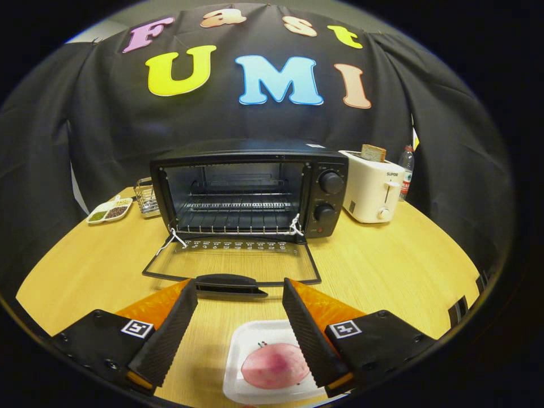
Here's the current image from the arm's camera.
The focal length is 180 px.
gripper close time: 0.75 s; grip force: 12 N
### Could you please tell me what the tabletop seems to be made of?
The tabletop seems to be made of light-coloured wood or a wood-effect laminate.

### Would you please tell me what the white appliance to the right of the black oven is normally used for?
It is normally used for toasting slices of bread.

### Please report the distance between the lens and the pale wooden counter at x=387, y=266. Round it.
~27 cm

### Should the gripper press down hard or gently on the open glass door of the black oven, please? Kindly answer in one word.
Gently

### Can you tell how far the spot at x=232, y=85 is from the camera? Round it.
~56 cm

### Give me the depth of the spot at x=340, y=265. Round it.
~28 cm

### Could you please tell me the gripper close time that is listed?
0.75 s

